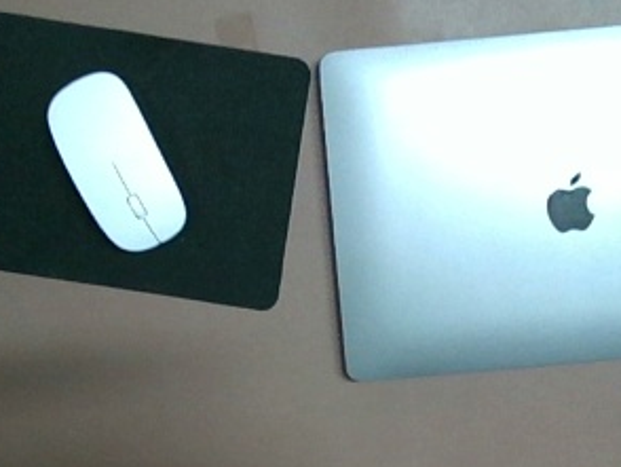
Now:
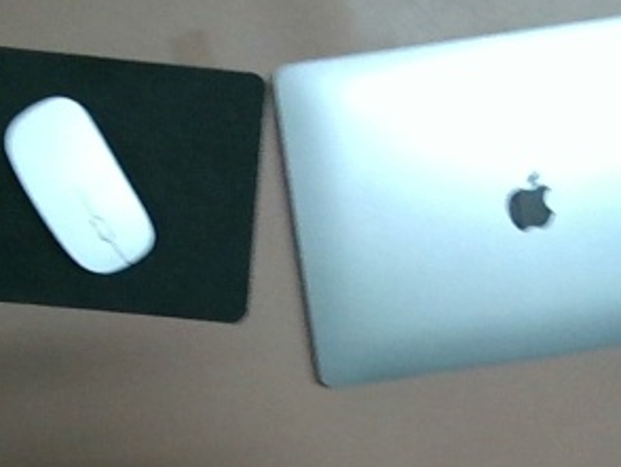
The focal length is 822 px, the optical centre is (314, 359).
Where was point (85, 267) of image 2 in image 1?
[118, 244]
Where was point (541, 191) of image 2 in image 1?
[583, 193]
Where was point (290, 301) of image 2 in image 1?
[321, 291]
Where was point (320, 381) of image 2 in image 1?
[346, 374]
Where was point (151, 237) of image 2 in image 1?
[185, 218]
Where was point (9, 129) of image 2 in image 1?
[51, 102]
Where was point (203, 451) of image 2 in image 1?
[224, 438]
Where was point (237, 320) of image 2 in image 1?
[267, 307]
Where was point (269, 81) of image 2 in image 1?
[314, 67]
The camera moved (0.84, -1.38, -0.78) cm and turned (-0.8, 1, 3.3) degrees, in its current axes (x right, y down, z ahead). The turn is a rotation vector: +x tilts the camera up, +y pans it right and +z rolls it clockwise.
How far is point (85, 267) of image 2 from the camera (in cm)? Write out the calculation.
In image 1: (118, 244)
Lens distortion: small
Corrected for the turn = (118, 244) rotated by (0.8, -1, -3.3) degrees = (96, 244)
Disparity in y = 244 - 267 = -23 px
Pixels from centre = 244 - 359 = -115 px
Depth = (focal length * move down - pixels from centre * move ahead) / disparity = (822 * (-1.38) - (-115) * (-0.78)) / (-23) = (-1134.36 - 89.7) / (-23) = -1224.06 / (-23) = 53.2 cm
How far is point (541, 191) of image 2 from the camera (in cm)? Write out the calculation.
In image 1: (583, 193)
Lens distortion: small
Corrected for the turn = (583, 193) rotated by (0.8, -1, -3.3) degrees = (558, 167)
Disparity in y = 167 - 191 = -24 px
Pixels from centre = 167 - 359 = -192 px
Depth = (focal length * move down - pixels from centre * move ahead) / disparity = (822 * (-1.38) - (-192) * (-0.78)) / (-24) = (-1134.36 - 149.76) / (-24) = -1284.12 / (-24) = 53.5 cm
